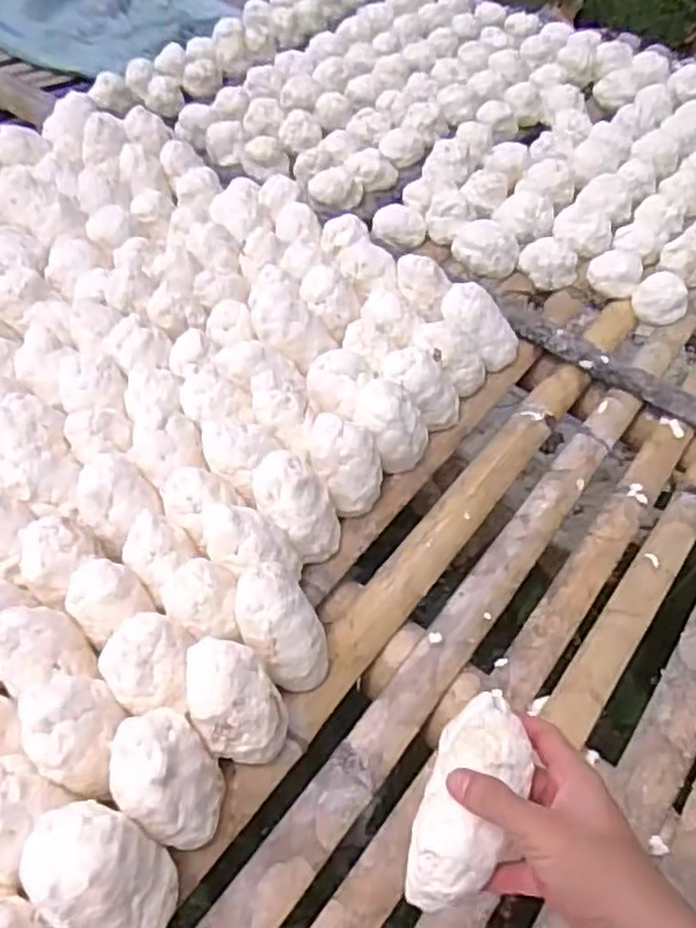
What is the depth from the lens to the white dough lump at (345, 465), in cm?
76.0
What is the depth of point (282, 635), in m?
0.619
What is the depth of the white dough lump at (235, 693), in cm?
60.5
